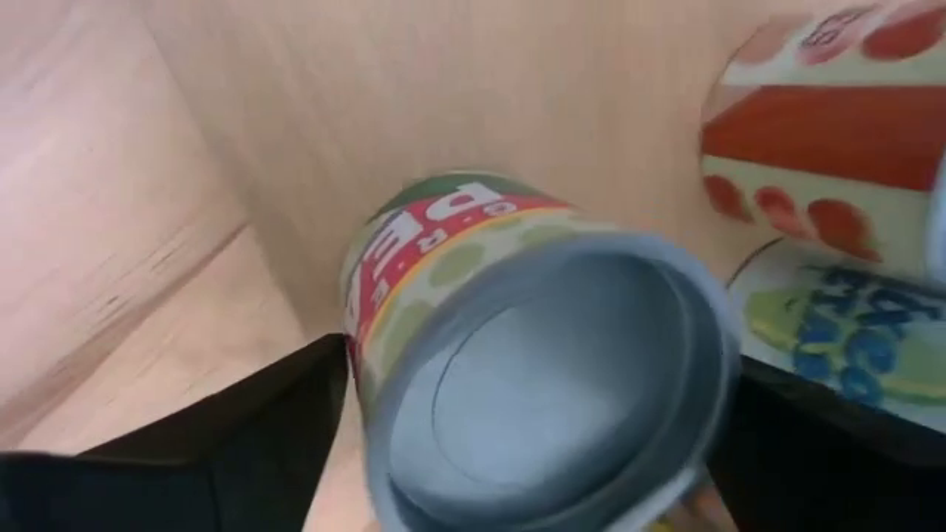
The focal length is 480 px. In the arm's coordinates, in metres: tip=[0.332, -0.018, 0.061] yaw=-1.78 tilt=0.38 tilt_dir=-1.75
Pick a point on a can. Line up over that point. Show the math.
Can: at (547, 368)
Where the gripper would land: (515, 351)
Error right in the picture ~ -0.001 m
Error up in the picture ~ 0.006 m (as if seen from straight overhead; perspective puts the point's pixel below the landing spot)
Picture right, in the arm's axes = (cos(yaw), sin(yaw)) = (cos(-1.78), sin(-1.78)) = (-0.208, -0.978)
Picture up, in the arm's axes = (-sin(yaw), cos(yaw)) = (0.978, -0.208)
Move = error right * picture right + error up * picture up = -0.001 * (-0.208, -0.978) + 0.006 * (0.978, -0.208) = (0.006, 0.000) m
Goal = tip + move = (0.332, -0.018) + (0.006, 0.000) = (0.338, -0.018) m
Length of the move = sqrt(0.006**2 + 0.000**2) = 0.006 m
Already lined up (within 0.02 m)? 0.006 < 0.02, so yes
